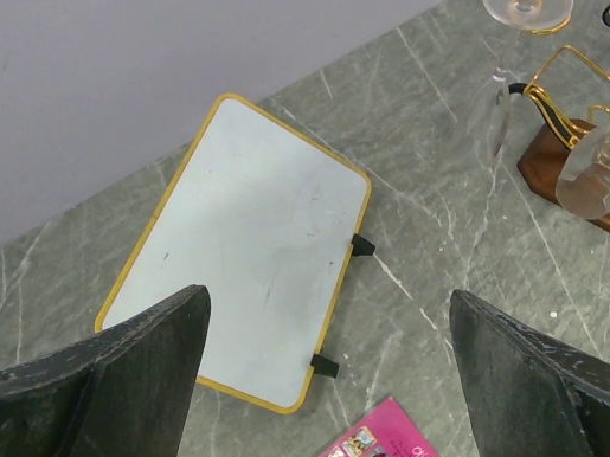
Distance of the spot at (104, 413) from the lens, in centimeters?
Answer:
8.6 centimeters
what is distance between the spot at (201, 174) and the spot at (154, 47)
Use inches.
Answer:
7.0 inches
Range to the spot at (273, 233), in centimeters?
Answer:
50.5 centimeters
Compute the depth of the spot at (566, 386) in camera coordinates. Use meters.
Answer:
0.073 meters
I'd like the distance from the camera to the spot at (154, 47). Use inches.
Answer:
21.7 inches
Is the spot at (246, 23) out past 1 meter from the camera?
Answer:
no
